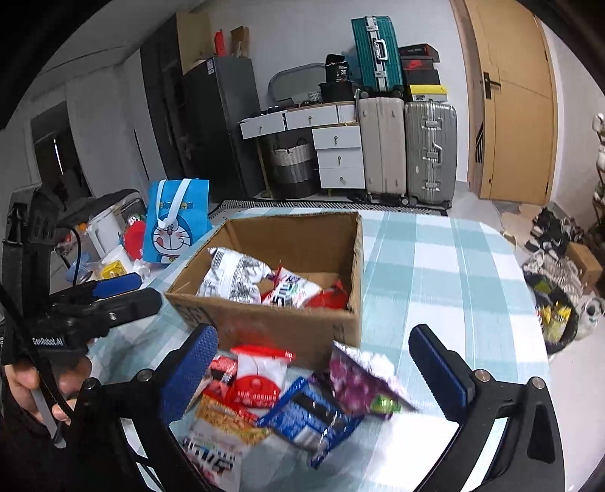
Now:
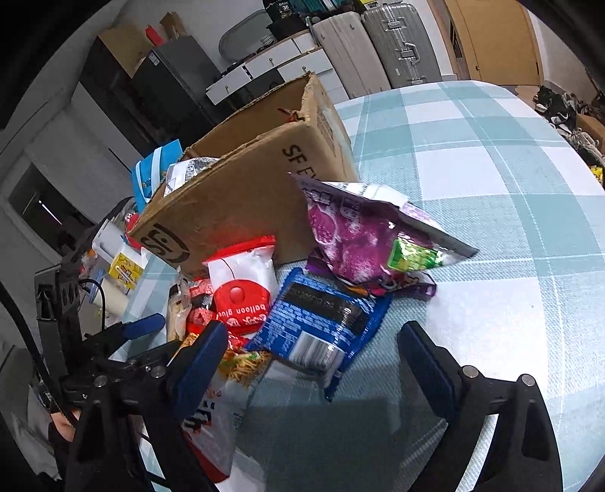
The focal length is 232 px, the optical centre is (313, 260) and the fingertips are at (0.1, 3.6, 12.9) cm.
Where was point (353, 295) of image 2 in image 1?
[341, 411]
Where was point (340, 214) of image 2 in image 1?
[351, 369]
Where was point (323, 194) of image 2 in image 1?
[345, 356]
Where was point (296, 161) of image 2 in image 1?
[337, 330]
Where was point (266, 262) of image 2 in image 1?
[283, 368]
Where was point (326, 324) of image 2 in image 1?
[322, 425]
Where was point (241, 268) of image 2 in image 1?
[265, 369]
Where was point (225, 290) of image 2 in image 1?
[248, 379]
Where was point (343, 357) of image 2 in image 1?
[327, 445]
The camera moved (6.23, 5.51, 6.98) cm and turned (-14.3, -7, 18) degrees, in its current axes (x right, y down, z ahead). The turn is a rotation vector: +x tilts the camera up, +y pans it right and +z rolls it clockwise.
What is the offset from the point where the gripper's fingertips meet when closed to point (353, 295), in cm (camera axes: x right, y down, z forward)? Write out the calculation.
In image 1: (341, 411)
Lens distortion: too large to triangulate
Depth: about 13.4 cm
Right of the camera = (x - centre x) * depth / focal length = (353 - 313) * 13.4 / 232 = 2.3 cm
Down from the camera = (y - centre y) * depth / focal length = (295 - 260) * 13.4 / 232 = 2.0 cm
Offset = (right, down, depth) - fingertips = (2.3, 2.0, 13.4) - (0.1, 3.6, 12.9) = (2.2, -1.6, 0.5) cm
Between the fingers? maybe
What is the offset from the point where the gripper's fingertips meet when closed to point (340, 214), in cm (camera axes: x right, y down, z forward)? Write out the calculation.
In image 1: (351, 369)
Lens distortion: too large to triangulate
Depth: about 12.6 cm
Right of the camera = (x - centre x) * depth / focal length = (340 - 313) * 12.6 / 232 = 1.5 cm
Down from the camera = (y - centre y) * depth / focal length = (214 - 260) * 12.6 / 232 = -2.5 cm
Offset = (right, down, depth) - fingertips = (1.5, -2.5, 12.6) - (0.1, 3.6, 12.9) = (1.4, -6.1, -0.3) cm
Between the fingers? no
